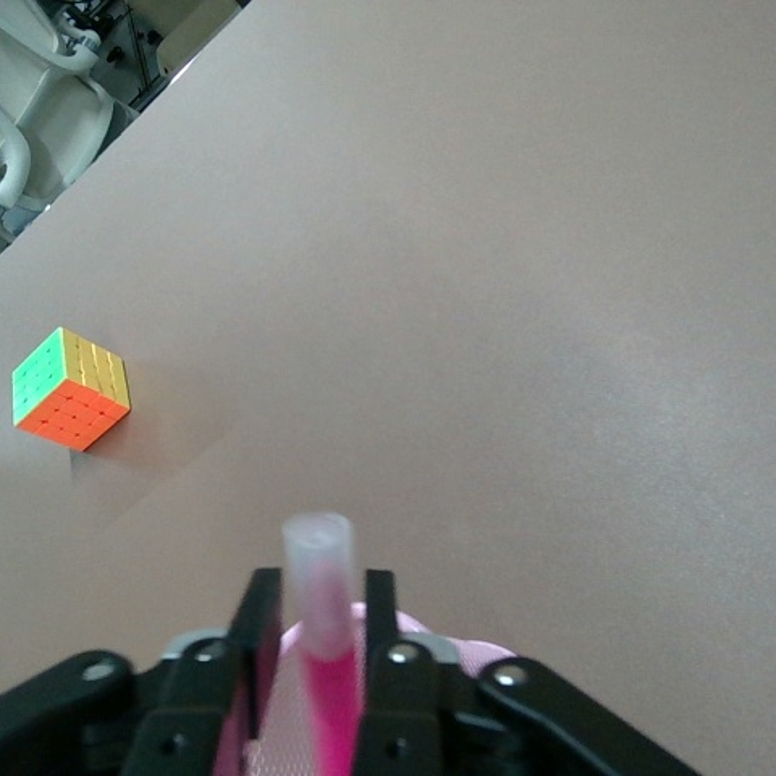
Does the cube @ 71,396 fit in 0.1 metres of space side to side?
(a) No (b) Yes
b
From the camera, how far is the cube @ 71,396?
(a) 1.394 metres (b) 0.798 metres (c) 0.457 metres
c
Tell me the distance between the camera and the pink marker @ 319,540.
(a) 0.268 metres (b) 0.143 metres
b
